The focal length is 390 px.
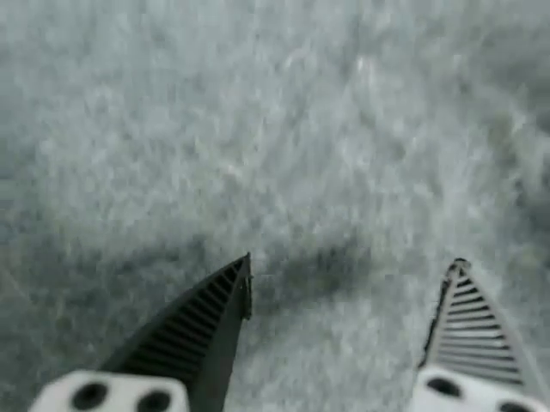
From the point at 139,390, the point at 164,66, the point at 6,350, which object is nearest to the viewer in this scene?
the point at 139,390

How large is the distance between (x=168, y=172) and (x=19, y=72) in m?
0.076

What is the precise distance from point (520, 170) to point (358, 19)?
3.52 inches

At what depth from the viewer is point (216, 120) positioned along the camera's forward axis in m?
0.153

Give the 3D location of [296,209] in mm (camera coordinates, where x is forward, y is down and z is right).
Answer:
(146, 1, 8)

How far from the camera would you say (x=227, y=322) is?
0.103 metres

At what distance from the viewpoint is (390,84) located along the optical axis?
6.23 inches

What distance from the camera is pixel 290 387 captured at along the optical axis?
0.438ft

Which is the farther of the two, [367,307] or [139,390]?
[367,307]

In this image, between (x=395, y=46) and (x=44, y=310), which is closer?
(x=44, y=310)

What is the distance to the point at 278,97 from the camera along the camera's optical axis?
0.511 feet

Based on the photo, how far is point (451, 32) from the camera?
164 millimetres

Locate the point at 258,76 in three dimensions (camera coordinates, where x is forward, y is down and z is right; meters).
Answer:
(0.158, -0.053, -0.007)

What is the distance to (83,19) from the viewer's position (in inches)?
6.42

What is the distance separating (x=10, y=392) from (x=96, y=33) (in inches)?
5.48

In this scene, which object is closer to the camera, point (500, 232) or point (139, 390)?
point (139, 390)

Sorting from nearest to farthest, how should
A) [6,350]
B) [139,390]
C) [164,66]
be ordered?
[139,390]
[6,350]
[164,66]

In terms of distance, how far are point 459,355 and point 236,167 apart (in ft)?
0.323

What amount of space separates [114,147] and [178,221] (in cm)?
3.9

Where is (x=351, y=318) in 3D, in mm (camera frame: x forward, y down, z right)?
(138, 40, 27)

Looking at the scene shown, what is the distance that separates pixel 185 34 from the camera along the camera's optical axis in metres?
0.162

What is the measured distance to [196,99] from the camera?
155mm

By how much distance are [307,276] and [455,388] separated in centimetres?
7.6
